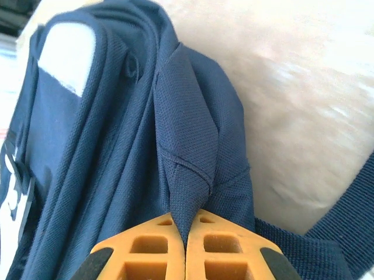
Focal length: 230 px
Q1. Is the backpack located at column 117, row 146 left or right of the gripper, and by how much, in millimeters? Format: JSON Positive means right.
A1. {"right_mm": -38}

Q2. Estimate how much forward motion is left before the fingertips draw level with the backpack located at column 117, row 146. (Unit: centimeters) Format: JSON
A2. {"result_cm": 3.6}

